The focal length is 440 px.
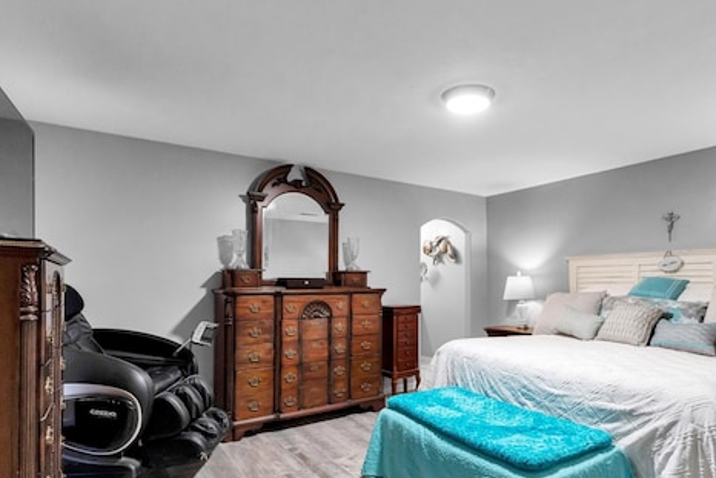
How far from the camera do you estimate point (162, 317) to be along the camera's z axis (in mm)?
3701

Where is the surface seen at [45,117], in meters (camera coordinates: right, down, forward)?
(-2.15, -0.83, 3.34)

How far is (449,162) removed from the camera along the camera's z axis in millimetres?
4181

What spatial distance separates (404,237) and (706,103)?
9.89ft

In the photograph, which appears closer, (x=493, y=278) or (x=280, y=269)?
(x=280, y=269)

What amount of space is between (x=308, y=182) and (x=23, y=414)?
3.18m

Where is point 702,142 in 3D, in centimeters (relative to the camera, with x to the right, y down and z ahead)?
(281, -78, 339)

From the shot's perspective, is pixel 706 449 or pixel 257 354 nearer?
pixel 706 449

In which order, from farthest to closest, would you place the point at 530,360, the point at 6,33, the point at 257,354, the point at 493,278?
1. the point at 493,278
2. the point at 257,354
3. the point at 530,360
4. the point at 6,33

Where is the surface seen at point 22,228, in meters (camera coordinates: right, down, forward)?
(-1.52, -0.04, 2.17)

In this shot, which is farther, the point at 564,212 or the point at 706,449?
the point at 564,212

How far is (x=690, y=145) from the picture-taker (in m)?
3.48

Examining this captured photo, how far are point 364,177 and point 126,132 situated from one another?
7.23ft

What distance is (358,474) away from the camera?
107 inches

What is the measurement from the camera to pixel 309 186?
4360mm

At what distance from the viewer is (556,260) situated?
475 cm

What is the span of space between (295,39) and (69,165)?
7.58ft

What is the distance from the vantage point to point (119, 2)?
1.92 metres

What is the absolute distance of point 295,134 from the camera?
3.50 metres

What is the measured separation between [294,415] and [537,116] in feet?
9.70

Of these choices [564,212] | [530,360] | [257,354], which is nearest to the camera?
[530,360]

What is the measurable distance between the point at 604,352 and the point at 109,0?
3.23 m

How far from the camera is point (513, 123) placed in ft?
10.2
